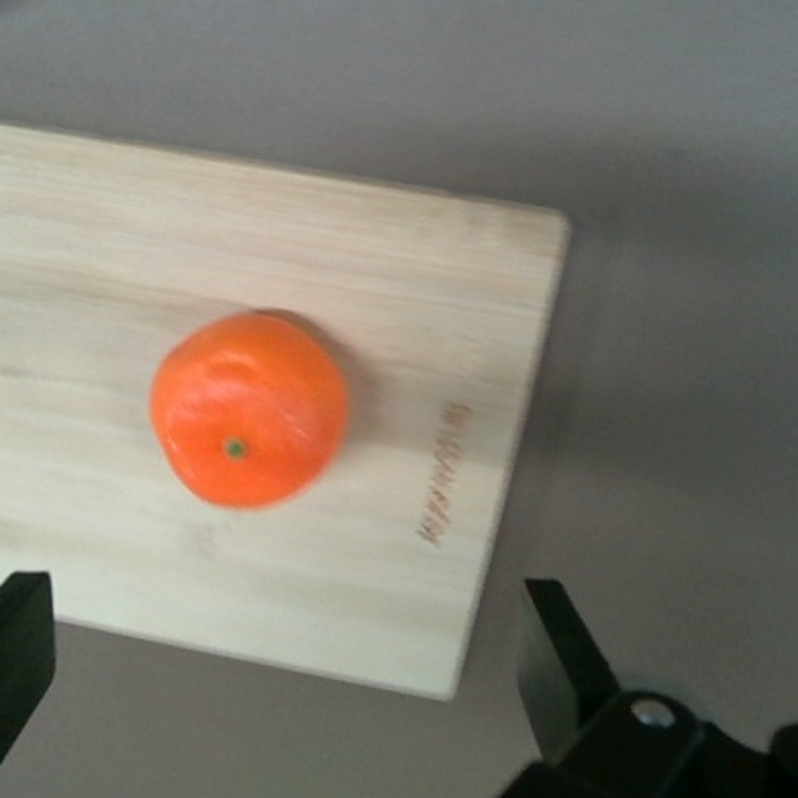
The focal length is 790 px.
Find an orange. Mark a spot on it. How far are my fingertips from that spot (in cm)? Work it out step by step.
Where the fingertips would meet: pixel (287, 622), depth ~ 16.4 cm
Orange: pixel (245, 396), depth ~ 28.4 cm
Forward = object depth - fingertip depth = 28.4 - 16.4 = 12.0 cm
Right of the fingertips ~ -2.2 cm
Down from the fingertips ~ -3.6 cm
Distance = sqrt(forward**2 + right**2 + down**2) = sqrt(12.0**2 + (-2.2)**2 + (-3.6)**2) = 12.7 cm
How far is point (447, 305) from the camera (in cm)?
31.8
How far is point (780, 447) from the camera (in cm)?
33.4
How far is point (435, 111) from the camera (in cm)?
30.5
